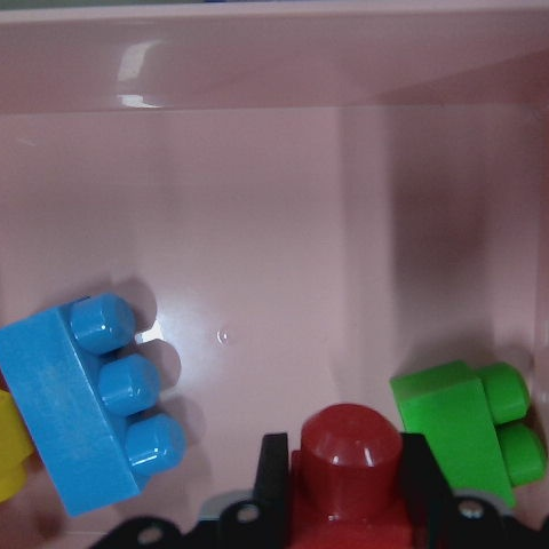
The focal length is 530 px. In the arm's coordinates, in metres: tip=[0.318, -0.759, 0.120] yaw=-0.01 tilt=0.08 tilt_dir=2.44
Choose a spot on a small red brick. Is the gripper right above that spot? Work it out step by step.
Small red brick: pixel (350, 459)
Going straight down, the gripper lands at: (344, 469)
Offset right in the image ≈ 0.001 m
Offset up in the image ≈ 0.016 m
Image right, in the arm's axes = (cos(yaw), sin(yaw)) = (cos(-0.01), sin(-0.01)) = (1.000, -0.010)
Image up, in the arm's axes = (-sin(yaw), cos(yaw)) = (0.010, 1.000)
Move = offset right · image right + offset up · image up = 0.001 · (1.000, -0.010) + 0.016 · (0.010, 1.000) = (0.001, 0.016) m
Goal = tip + move = (0.318, -0.759) + (0.001, 0.016) = (0.319, -0.743) m
Distance to move = √(0.001² + 0.016²) = 0.016 m
Lined up (within 0.02 m)? 0.016 < 0.02, so yes
